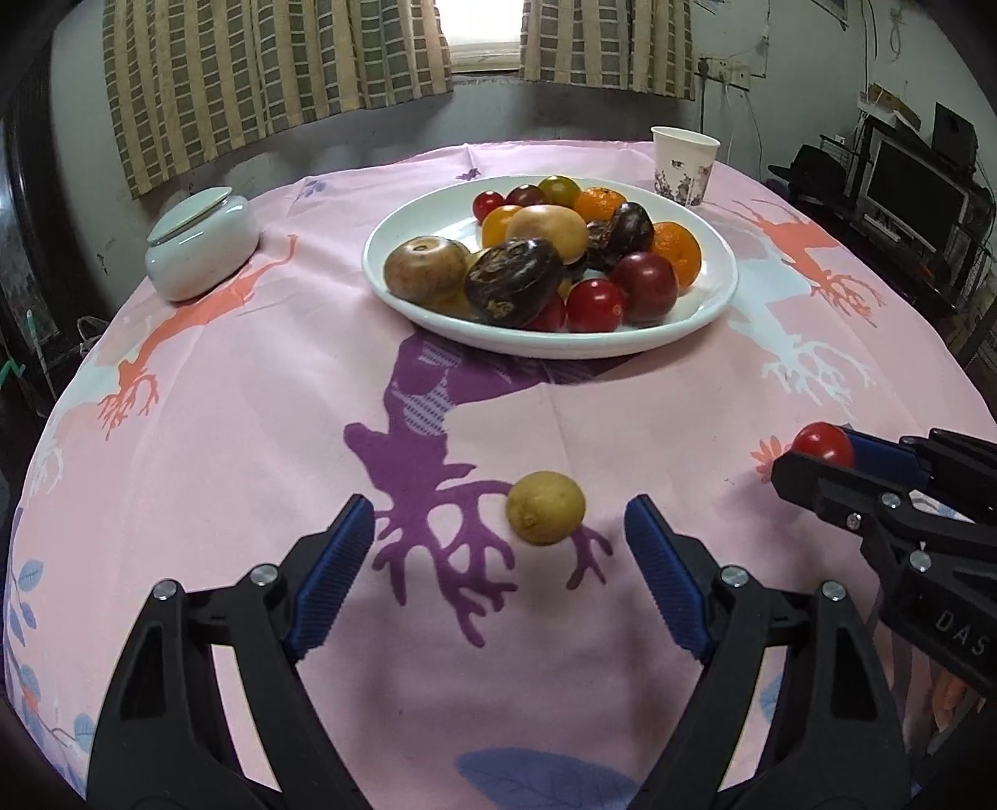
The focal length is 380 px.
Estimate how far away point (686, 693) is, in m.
0.091
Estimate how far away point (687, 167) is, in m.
0.290
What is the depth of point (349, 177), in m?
0.441
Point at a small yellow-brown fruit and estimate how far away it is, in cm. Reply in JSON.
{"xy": [547, 508], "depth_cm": 12.1}
